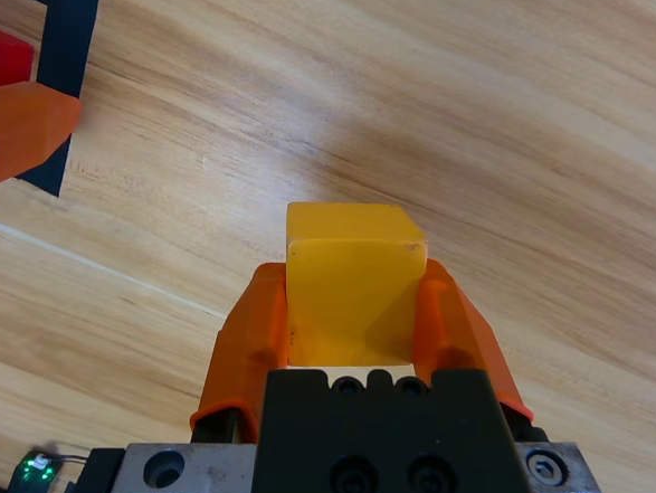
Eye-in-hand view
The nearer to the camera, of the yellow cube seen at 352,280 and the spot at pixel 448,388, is the spot at pixel 448,388.
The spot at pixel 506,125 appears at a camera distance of 0.190 m.
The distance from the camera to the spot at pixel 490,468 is 0.064 m.
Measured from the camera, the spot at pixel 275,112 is 0.194 m away.
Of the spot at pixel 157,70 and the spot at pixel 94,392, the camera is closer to the spot at pixel 157,70.
